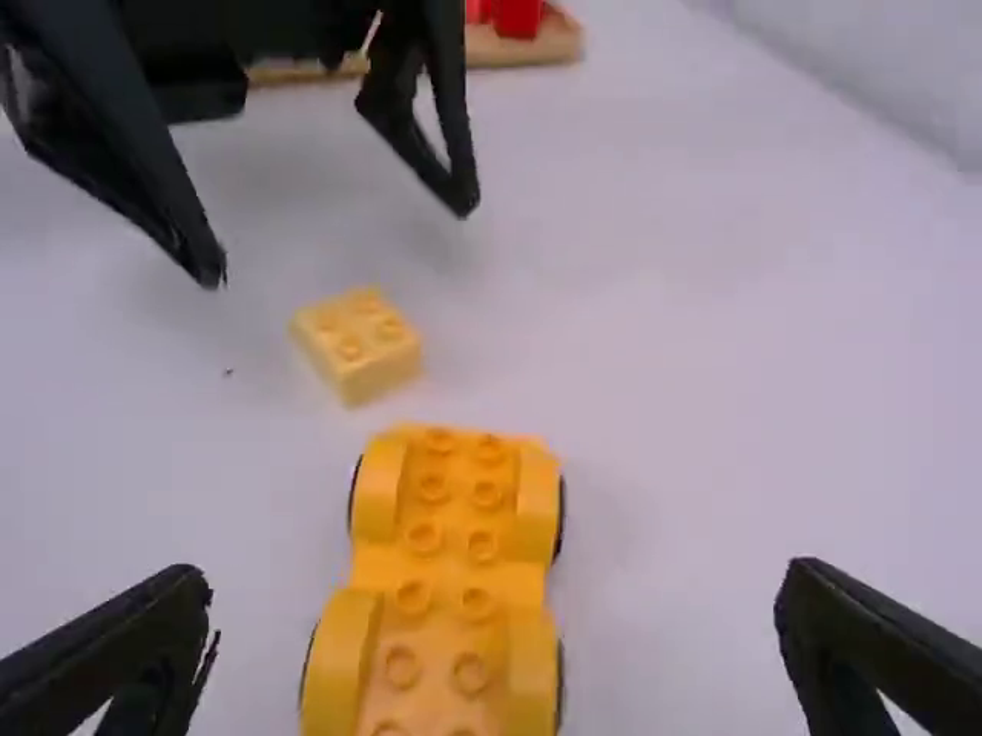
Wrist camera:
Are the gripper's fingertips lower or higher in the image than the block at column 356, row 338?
lower

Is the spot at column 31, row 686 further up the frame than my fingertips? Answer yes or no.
no

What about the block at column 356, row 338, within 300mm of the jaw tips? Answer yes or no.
yes

